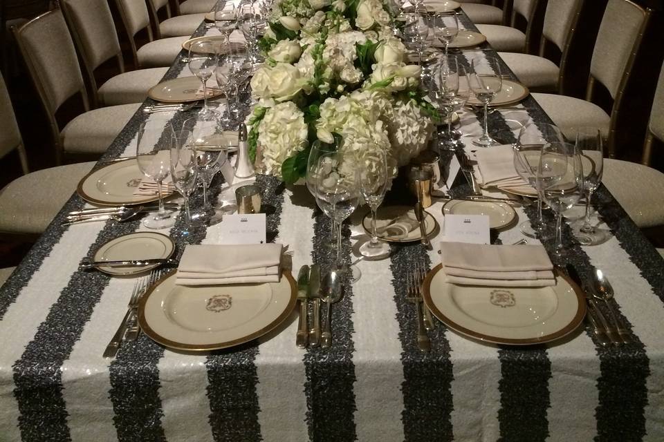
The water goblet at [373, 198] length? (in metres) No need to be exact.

0.2 m

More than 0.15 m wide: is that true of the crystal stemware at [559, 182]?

No

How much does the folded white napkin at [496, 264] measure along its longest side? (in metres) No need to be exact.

0.2 m

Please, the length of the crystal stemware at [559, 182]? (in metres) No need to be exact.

0.2 m

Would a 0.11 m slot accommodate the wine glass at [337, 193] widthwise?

Yes

